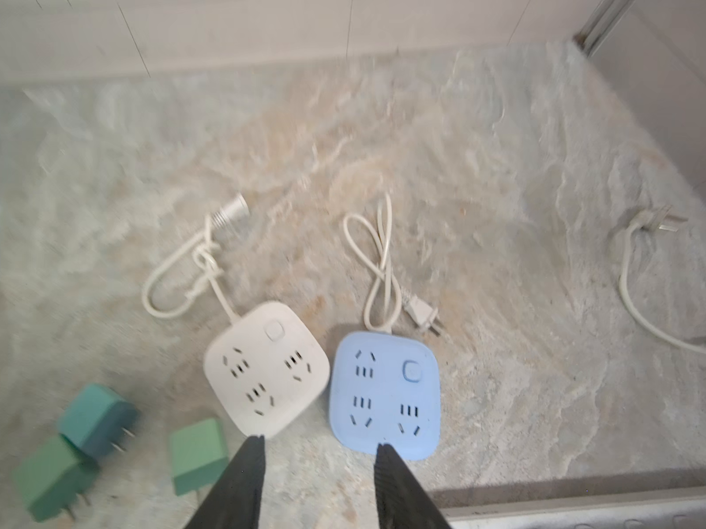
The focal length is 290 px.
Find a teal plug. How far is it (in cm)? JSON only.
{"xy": [99, 417], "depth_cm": 25.2}
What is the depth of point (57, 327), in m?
0.31
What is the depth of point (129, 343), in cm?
30.3
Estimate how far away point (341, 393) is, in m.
0.26
